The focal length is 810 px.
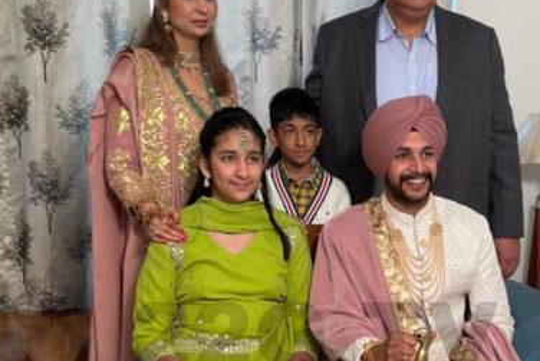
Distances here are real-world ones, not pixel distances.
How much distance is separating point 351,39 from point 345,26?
49 mm

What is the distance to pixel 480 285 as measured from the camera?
1991 millimetres

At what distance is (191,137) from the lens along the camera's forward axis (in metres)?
2.18

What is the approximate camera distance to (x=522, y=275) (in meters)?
3.60

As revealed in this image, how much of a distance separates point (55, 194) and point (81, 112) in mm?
315

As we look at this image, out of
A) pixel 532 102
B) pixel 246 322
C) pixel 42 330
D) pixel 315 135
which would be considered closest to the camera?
pixel 246 322

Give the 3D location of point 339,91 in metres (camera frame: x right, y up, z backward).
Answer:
(0.22, 0.28, -2.51)

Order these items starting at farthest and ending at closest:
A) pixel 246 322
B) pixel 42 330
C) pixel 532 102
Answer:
pixel 532 102
pixel 42 330
pixel 246 322

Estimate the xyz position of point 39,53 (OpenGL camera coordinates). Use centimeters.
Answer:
(-80, 44, -293)

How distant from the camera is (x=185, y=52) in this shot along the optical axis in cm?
224

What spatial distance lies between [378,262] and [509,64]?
1.79m

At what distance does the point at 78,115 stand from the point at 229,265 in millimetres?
1268

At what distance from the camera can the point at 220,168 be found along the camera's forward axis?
6.49ft

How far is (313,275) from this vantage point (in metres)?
2.00

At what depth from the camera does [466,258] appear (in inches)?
78.1

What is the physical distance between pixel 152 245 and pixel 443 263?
71cm

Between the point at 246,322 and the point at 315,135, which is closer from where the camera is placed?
the point at 246,322

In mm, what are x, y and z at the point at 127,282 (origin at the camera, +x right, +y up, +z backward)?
(-390, -280, -2237)

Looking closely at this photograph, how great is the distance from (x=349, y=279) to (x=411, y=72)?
813 millimetres

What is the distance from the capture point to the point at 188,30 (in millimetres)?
2192

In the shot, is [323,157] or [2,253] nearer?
[323,157]

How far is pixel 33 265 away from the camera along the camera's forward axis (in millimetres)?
3052
